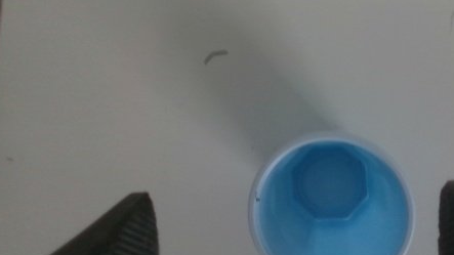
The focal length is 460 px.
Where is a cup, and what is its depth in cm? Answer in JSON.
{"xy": [331, 210], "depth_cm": 27.1}
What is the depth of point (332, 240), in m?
0.243
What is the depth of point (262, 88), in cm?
28.3
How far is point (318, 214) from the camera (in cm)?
27.1
